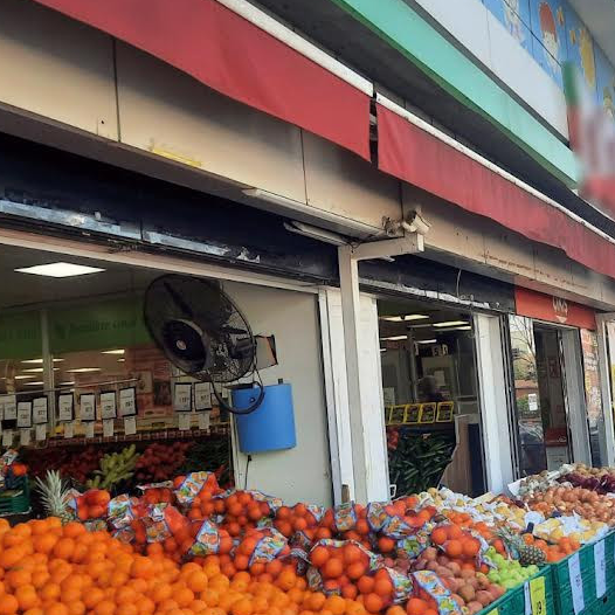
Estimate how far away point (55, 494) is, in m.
4.980
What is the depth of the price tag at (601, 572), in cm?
573.4
